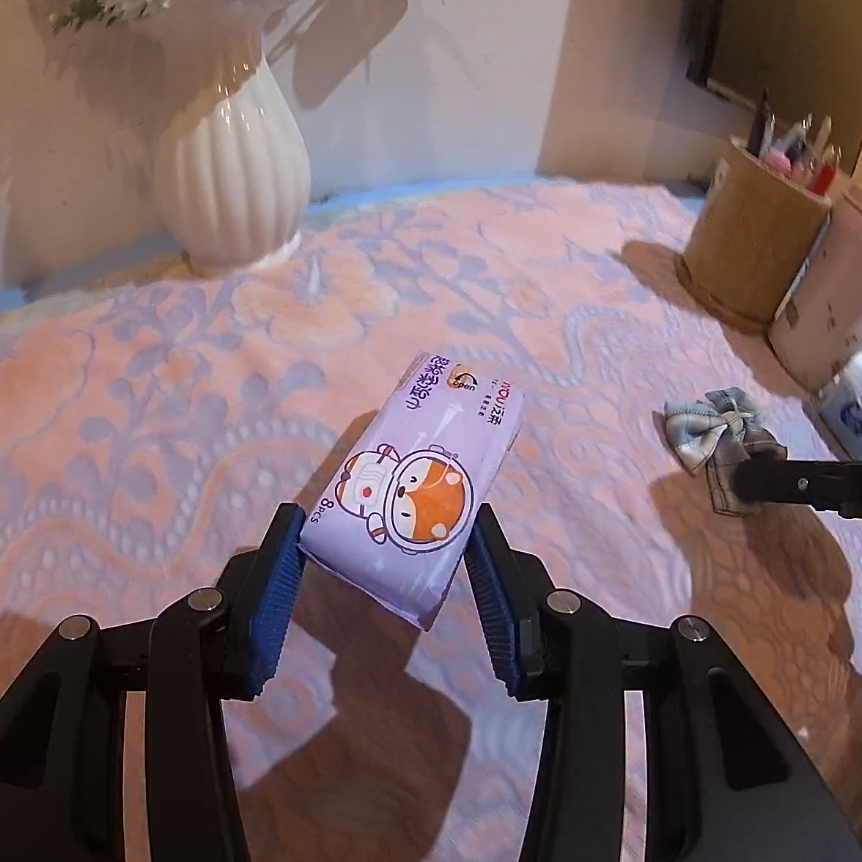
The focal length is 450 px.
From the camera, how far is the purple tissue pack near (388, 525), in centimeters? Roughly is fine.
It's about 11 cm away.
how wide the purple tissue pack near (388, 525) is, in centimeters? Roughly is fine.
The purple tissue pack near (388, 525): about 4 cm.
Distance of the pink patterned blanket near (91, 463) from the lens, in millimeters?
Around 162 mm.
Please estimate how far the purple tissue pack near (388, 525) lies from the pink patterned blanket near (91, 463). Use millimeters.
Looks like 137 mm.
